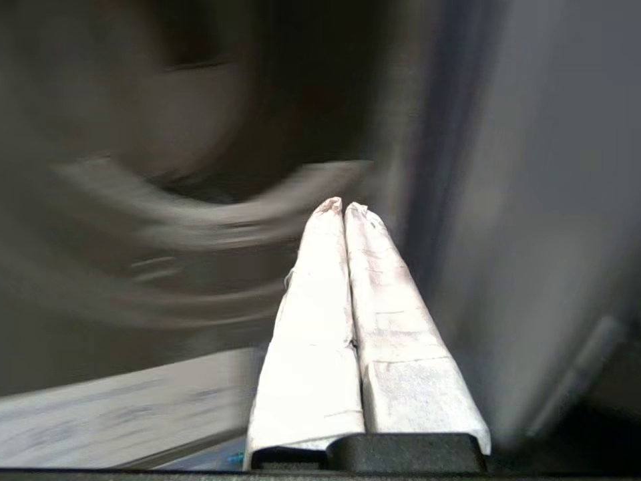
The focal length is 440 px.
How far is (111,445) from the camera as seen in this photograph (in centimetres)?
37.4

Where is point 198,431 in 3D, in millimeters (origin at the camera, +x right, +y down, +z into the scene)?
(-122, 191, 428)

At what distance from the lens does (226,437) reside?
0.452 metres

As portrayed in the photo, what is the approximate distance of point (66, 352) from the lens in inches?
13.14

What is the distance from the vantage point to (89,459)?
36.5cm

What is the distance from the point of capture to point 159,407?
39.5 cm

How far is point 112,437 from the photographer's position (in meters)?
0.373

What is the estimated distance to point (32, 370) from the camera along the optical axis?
319 millimetres

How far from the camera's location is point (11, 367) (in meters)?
0.310

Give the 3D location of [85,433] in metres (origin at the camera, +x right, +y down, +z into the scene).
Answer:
(-0.199, 0.163, 0.356)

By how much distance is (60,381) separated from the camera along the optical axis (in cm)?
33.3
